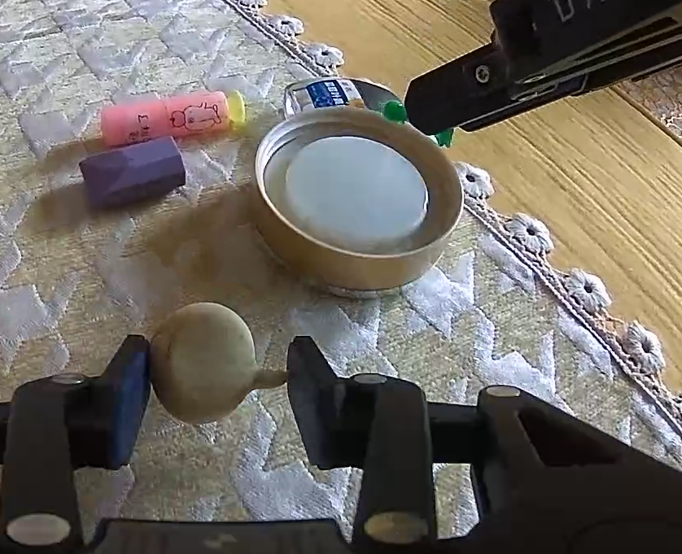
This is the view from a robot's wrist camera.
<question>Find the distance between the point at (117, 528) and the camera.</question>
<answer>approx. 0.059 m</answer>
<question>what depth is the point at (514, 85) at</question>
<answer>approx. 0.138 m</answer>
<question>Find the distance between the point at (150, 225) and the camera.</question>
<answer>approx. 0.210 m</answer>
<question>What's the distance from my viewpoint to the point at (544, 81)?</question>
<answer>approx. 0.134 m</answer>
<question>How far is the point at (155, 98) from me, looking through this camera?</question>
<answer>approx. 0.255 m</answer>
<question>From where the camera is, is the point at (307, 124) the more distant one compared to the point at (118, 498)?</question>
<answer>yes</answer>
